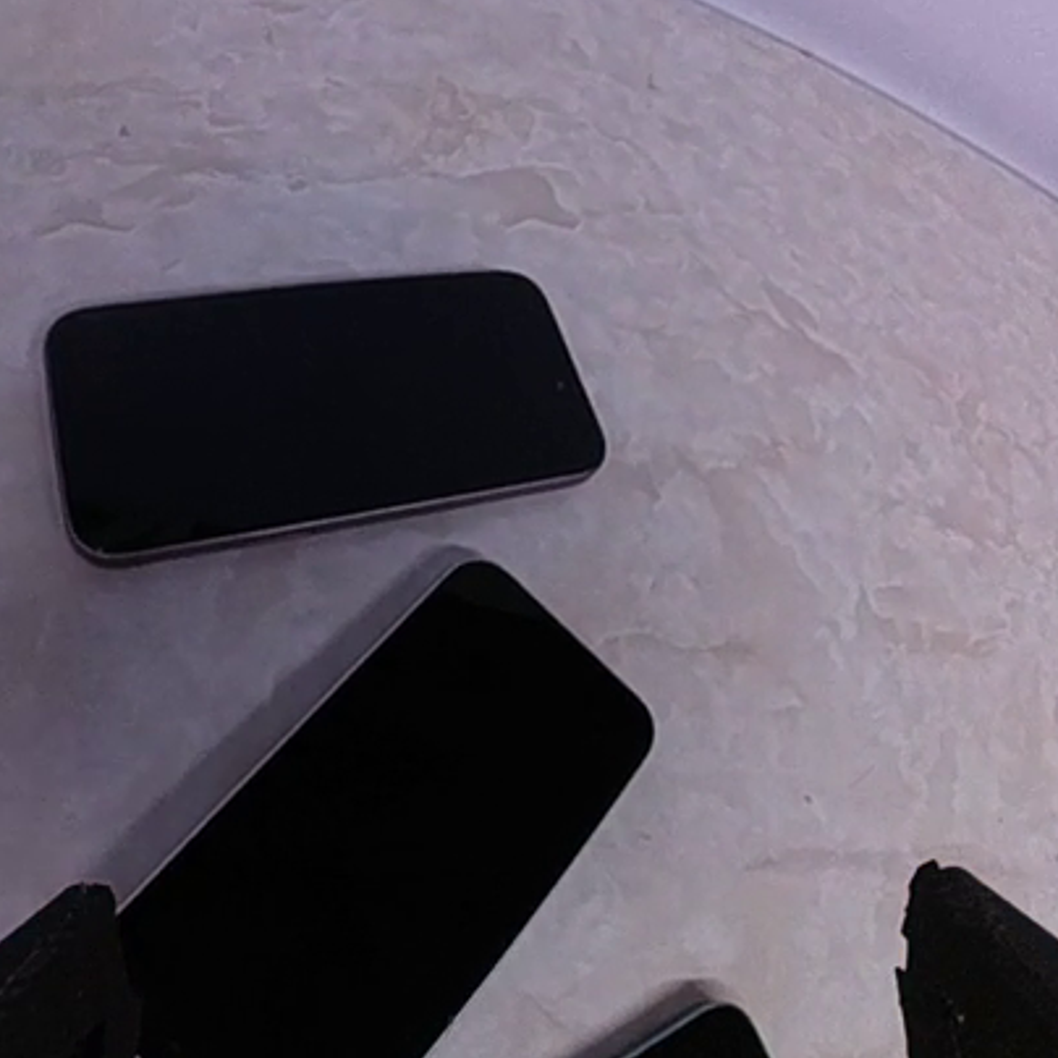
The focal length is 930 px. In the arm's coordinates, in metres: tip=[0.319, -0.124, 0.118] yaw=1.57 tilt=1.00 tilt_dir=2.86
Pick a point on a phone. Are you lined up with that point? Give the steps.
Phone: pixel (229, 417)
Going straight down, the gripper lands at: (326, 936)
Gap right in the image: about -0.030 m
Gap up in the image: about 0.121 m
Image right, in the arm's axes = (cos(yaw), sin(yaw)) = (cos(1.57), sin(1.57)) = (0.001, 1.000)
Image up, in the arm's axes = (-sin(yaw), cos(yaw)) = (-1.000, 0.001)
Move = gap right * image right + gap up * image up = -0.030 * (0.001, 1.000) + 0.121 * (-1.000, 0.001) = (-0.121, -0.030) m
Target = tip + move = (0.319, -0.124) + (-0.121, -0.030) = (0.198, -0.154) m
Distance to move = sqrt((-0.121)^2 + (-0.030)^2) = 0.125 m
Lined up (within 0.02 m)? 0.125 >= 0.02, so no
